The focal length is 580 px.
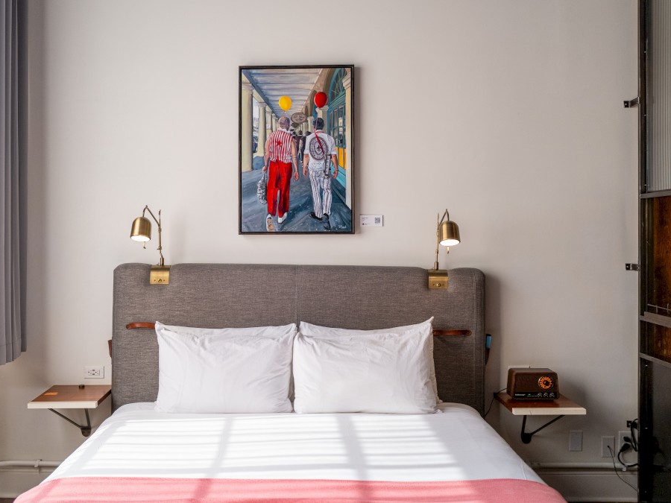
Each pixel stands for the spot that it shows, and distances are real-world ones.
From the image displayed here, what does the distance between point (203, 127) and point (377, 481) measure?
1.91 m

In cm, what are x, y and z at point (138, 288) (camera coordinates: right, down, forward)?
(-95, 18, 277)

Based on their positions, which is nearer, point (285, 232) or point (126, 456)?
point (126, 456)

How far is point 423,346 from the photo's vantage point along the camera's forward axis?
2579mm

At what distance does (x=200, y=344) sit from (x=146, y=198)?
839 millimetres

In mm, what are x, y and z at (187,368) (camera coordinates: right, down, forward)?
(-642, 507, 2494)

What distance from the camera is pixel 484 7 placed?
116 inches

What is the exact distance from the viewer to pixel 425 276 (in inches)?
112

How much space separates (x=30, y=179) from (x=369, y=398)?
1.99 m

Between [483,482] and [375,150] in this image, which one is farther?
[375,150]

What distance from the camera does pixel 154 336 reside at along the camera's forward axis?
9.10 feet

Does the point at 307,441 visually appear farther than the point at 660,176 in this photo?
No

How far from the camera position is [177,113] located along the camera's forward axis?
2.90 m

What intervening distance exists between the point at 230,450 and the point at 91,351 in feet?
4.05

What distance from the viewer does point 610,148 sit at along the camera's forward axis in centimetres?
298

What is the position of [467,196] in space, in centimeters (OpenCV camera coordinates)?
(66, -28, 295)

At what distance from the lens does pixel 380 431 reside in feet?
7.38

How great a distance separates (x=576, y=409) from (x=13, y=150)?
2.86 meters

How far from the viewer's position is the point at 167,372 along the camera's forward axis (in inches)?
100

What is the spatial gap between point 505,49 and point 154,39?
1757 mm

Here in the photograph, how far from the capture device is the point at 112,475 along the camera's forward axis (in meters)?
1.80
